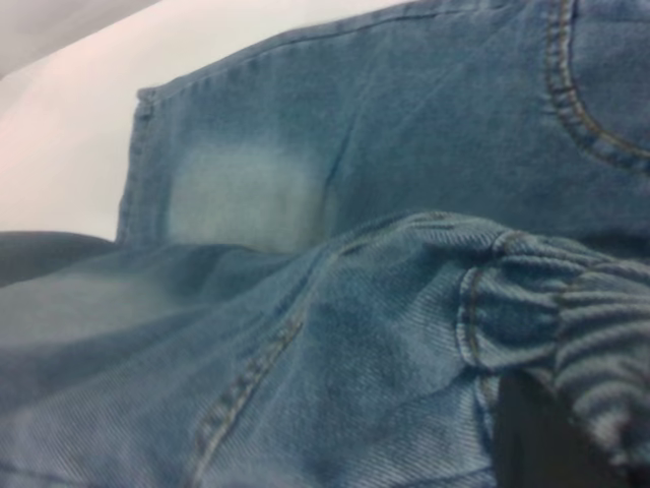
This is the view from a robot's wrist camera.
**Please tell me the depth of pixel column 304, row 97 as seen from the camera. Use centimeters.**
39.2 centimeters

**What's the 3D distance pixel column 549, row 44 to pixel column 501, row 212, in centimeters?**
7.8 centimeters

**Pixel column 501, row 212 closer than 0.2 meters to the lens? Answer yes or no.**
no

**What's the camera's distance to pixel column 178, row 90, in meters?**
0.505 meters

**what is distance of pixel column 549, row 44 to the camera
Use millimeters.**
280 millimeters

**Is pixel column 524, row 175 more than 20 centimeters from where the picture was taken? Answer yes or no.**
yes

